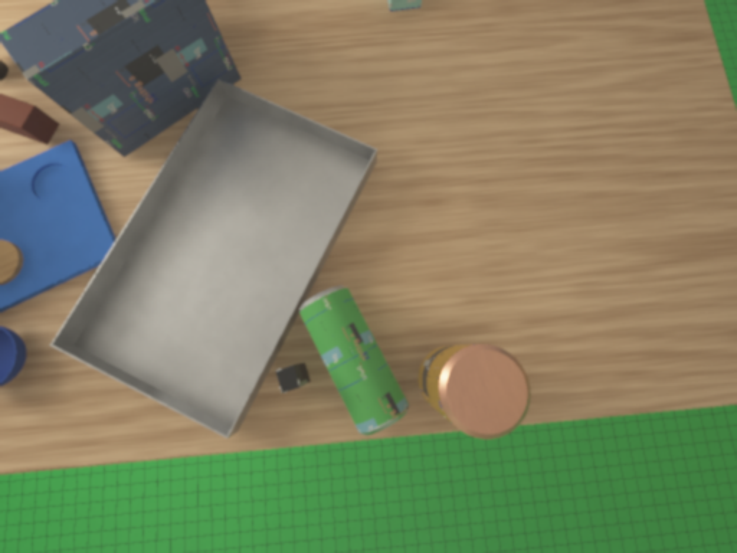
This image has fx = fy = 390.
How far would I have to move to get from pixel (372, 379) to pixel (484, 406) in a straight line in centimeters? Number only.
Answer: 10.6
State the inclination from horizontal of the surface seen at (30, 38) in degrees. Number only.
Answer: 0
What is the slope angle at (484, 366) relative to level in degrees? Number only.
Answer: 0
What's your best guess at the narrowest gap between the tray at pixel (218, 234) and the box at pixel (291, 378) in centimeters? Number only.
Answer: 1.7
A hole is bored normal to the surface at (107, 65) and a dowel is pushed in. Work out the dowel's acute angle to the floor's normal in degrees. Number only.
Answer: 90
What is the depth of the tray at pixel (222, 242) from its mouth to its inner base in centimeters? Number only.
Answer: 2.8
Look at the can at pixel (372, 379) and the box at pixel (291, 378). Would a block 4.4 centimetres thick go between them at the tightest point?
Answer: no
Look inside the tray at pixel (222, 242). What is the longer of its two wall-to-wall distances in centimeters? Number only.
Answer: 31.7
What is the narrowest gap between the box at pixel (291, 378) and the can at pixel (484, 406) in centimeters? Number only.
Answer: 10.9
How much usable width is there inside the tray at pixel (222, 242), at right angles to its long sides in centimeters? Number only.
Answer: 19.1
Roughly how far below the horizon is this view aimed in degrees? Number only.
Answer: 79
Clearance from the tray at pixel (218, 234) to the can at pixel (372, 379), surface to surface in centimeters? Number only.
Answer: 0.5
